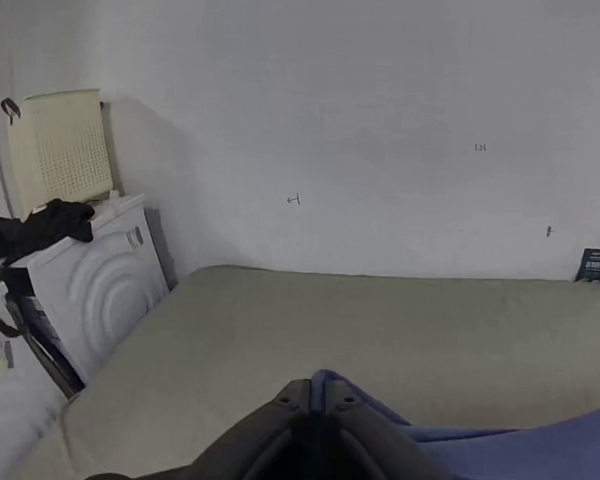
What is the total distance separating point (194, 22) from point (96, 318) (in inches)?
43.04

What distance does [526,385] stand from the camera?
0.475 meters

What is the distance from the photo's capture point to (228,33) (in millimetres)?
844

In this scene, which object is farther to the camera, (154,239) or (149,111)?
(154,239)

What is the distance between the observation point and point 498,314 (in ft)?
2.369

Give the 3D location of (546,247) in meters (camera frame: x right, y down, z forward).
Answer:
(0.948, 0.010, 0.851)

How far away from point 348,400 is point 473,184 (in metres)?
0.983

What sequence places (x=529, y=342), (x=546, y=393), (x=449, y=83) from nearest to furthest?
(x=546, y=393), (x=529, y=342), (x=449, y=83)

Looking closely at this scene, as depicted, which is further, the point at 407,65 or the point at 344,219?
the point at 344,219

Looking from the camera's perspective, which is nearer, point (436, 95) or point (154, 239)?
point (436, 95)

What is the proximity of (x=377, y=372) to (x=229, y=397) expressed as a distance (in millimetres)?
343

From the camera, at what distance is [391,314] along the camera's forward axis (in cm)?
79.4

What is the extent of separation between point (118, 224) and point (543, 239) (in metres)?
1.579

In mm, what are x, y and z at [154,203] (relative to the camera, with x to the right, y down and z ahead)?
(-646, -170, 1196)

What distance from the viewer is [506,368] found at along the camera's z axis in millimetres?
536

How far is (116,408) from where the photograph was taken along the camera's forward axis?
1.766 ft

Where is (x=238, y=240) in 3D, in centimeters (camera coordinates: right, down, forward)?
(-25.0, -0.2, 116.5)

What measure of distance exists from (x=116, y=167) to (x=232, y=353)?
1.038 m

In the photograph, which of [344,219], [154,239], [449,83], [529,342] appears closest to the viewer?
[529,342]

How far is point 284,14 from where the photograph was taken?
78.4 centimetres

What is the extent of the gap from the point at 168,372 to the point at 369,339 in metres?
0.533

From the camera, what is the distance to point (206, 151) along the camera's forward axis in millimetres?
1046

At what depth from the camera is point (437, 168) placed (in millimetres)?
873
